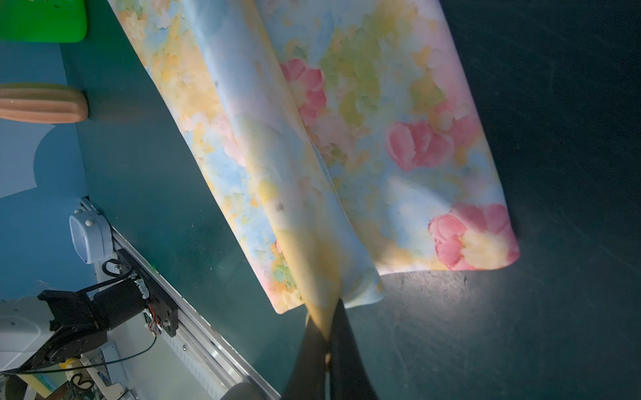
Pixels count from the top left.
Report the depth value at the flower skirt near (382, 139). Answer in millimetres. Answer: 140
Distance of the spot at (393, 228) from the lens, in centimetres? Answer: 14.9
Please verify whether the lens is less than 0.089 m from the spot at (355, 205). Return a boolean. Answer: False
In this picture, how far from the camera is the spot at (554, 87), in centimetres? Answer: 10.0
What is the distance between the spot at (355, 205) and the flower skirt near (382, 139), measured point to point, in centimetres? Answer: 4.7
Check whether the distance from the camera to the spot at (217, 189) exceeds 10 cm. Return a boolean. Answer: True
